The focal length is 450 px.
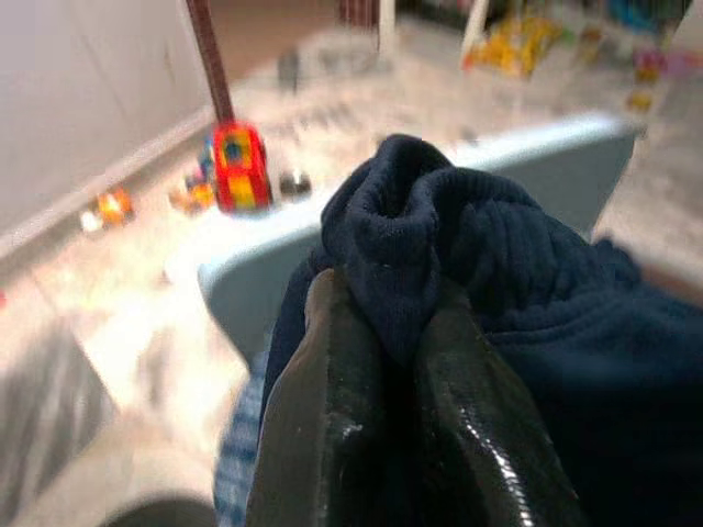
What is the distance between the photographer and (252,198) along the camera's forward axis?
1077 mm

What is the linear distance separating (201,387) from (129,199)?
53.8cm

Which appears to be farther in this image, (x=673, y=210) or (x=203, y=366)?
(x=673, y=210)

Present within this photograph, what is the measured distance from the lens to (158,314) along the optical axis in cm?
94.0

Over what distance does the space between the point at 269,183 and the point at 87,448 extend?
0.687 metres

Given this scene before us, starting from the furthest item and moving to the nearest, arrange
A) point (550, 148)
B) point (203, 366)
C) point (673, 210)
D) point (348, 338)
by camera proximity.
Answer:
point (673, 210) > point (203, 366) > point (550, 148) > point (348, 338)

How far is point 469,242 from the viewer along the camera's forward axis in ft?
0.339

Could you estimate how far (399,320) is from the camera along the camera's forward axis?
68 millimetres

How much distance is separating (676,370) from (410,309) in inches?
2.43

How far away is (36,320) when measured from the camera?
92.8 cm

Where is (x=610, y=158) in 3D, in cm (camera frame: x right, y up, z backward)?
(19.3, 7.9, -33.6)

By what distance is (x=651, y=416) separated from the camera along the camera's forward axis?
90mm

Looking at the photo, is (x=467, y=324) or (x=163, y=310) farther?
(x=163, y=310)

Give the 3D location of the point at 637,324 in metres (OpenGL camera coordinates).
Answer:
(0.061, -0.013, -0.096)

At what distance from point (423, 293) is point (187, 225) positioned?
1.113m

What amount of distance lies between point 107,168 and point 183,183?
7.26 inches

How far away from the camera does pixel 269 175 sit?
1.217m

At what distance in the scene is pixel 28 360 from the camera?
2.869 ft

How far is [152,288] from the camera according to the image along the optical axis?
3.220 feet

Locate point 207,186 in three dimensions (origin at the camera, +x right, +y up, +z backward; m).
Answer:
(-0.374, 0.197, -1.149)

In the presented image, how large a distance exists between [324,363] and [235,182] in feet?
3.395

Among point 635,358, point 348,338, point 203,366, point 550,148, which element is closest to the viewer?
point 348,338

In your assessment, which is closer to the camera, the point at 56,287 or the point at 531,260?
the point at 531,260
